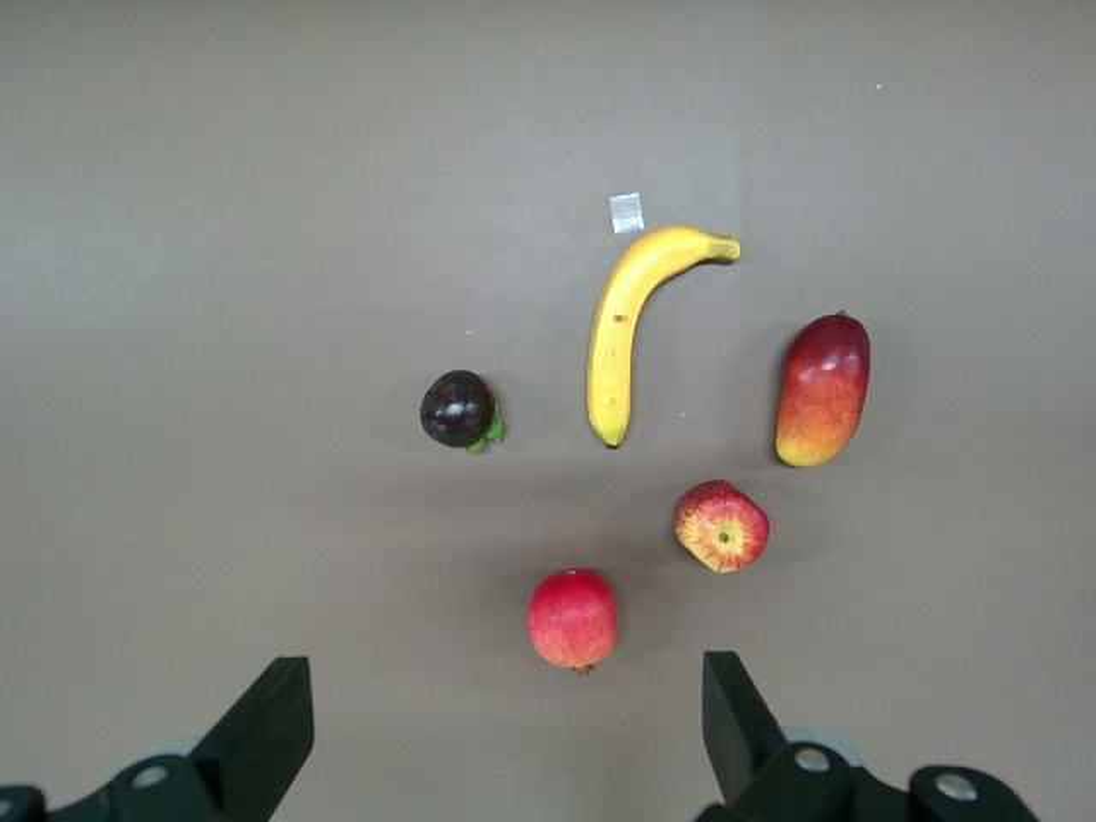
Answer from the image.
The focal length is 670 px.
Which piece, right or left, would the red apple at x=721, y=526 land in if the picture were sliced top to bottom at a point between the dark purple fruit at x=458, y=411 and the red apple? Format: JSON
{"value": "right"}
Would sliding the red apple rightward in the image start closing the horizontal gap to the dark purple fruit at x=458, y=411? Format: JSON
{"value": "no"}
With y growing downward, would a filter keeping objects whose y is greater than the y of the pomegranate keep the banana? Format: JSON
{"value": "no"}
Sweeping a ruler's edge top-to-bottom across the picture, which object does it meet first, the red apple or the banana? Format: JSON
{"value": "the banana"}
